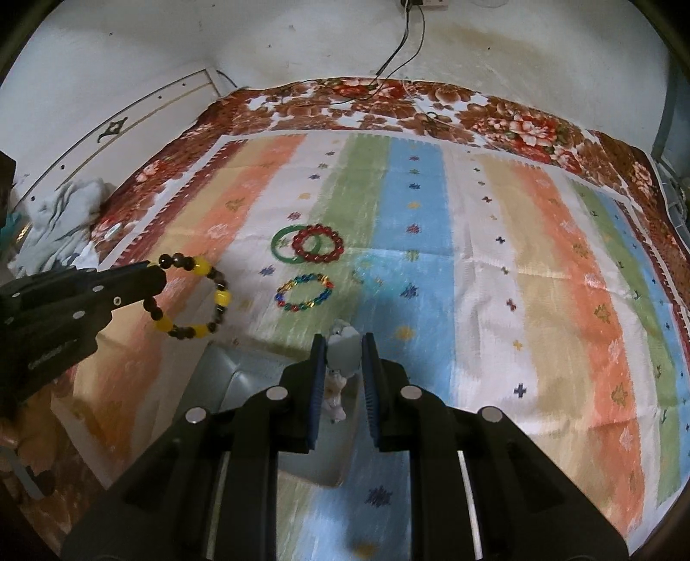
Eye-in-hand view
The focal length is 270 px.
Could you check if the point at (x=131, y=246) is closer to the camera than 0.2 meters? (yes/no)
no

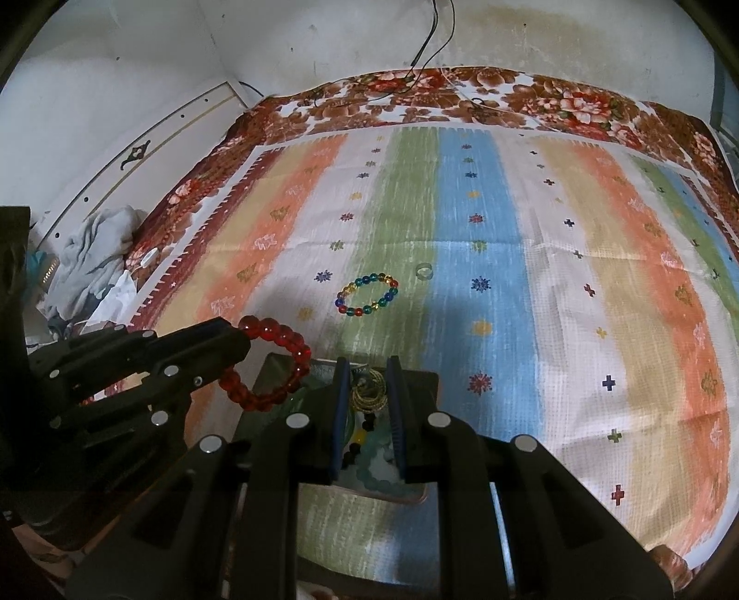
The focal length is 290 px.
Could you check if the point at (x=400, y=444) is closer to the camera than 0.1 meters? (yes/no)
yes

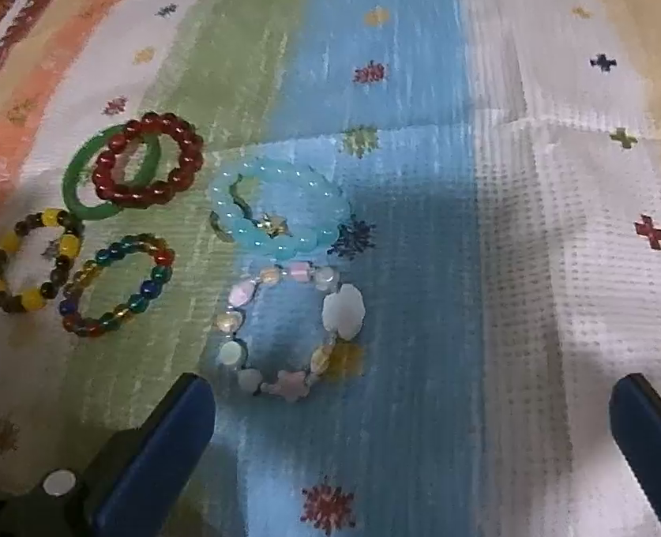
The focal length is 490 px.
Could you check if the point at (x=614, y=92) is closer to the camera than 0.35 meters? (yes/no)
yes

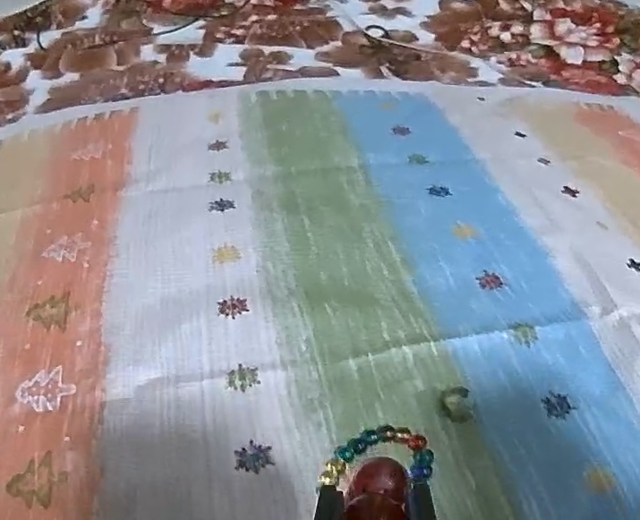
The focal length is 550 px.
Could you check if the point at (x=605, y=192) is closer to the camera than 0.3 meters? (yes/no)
no

